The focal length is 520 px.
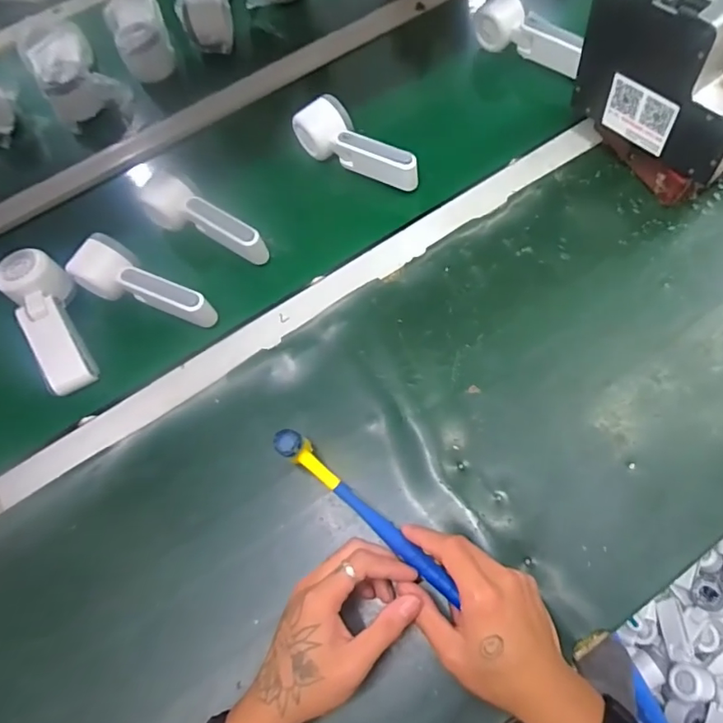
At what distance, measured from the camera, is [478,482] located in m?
0.463

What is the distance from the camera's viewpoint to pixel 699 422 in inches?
17.54

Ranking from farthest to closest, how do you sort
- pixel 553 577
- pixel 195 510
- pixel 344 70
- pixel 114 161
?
pixel 344 70 → pixel 114 161 → pixel 195 510 → pixel 553 577

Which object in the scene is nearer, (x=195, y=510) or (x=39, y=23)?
(x=195, y=510)

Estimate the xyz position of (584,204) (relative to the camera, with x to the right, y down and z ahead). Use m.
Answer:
(0.252, -0.175, 0.560)

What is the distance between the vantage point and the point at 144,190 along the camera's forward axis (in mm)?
571

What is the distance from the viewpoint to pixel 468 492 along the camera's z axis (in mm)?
461

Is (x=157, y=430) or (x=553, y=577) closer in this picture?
(x=553, y=577)

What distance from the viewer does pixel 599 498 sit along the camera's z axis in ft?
1.470

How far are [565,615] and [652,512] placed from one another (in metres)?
0.120

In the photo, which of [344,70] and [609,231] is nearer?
[609,231]

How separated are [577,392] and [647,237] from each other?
0.658ft

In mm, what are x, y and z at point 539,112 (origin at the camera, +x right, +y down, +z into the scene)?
(244, -334, 685)

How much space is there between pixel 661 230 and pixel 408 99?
0.606 metres

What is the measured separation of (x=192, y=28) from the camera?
72.5cm

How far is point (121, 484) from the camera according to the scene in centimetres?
50.9

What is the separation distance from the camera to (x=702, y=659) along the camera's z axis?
806mm

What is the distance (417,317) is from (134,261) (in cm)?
31.7

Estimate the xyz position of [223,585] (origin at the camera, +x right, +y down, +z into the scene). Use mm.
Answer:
(-117, 197, 462)

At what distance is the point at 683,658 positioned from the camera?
2.591 ft

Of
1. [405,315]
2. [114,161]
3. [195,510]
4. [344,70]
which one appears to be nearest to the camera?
[195,510]

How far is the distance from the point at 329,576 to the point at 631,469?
0.927 ft

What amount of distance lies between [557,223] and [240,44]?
0.567 meters
